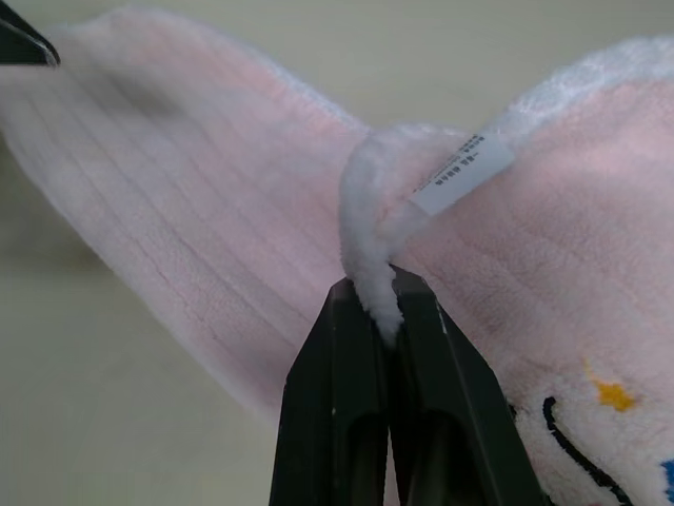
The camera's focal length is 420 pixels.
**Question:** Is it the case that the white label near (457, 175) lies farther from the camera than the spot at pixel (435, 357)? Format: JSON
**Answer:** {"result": true}

